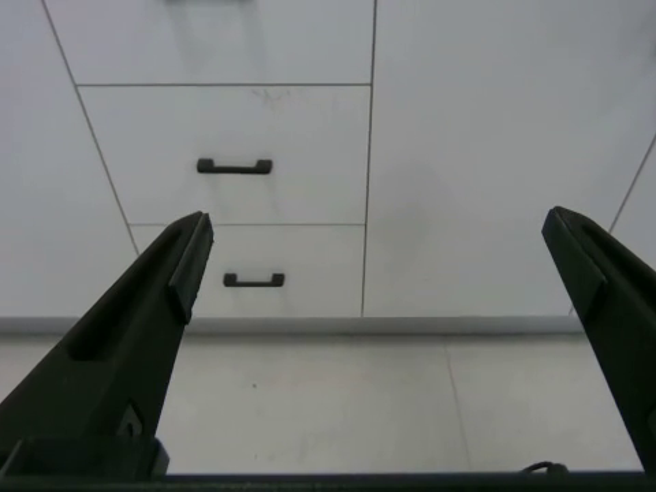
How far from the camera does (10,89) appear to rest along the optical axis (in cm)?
60.6

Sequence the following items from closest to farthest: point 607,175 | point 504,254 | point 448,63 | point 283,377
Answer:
point 448,63 < point 607,175 < point 504,254 < point 283,377

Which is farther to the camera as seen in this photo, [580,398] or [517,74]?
[580,398]

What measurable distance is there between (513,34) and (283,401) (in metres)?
0.677

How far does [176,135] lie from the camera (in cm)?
63.2

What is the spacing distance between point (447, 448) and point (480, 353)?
0.700 feet

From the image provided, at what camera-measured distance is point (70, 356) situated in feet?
0.273

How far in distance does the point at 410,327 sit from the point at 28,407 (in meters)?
0.877

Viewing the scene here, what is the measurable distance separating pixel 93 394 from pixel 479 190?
650mm

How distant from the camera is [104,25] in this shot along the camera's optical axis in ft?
1.800

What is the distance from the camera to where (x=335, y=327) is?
0.911 m

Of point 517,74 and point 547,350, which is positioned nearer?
point 517,74

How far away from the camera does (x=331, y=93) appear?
0.583 m

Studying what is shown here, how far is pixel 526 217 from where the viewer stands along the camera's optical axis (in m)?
0.688

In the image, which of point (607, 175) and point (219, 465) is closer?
point (607, 175)

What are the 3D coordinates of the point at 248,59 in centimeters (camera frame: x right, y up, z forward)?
(-9.8, 22.9, 56.3)

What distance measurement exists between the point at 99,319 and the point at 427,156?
0.585 metres

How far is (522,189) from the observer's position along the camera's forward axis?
65.7 centimetres

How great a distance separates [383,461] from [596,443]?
0.374 meters

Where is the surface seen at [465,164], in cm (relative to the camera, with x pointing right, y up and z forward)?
(19.5, 11.5, 63.7)

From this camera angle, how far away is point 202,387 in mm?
841

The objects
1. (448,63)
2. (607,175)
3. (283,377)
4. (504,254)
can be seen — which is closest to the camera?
(448,63)

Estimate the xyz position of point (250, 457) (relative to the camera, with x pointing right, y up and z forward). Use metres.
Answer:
(-0.129, -0.352, 0.750)
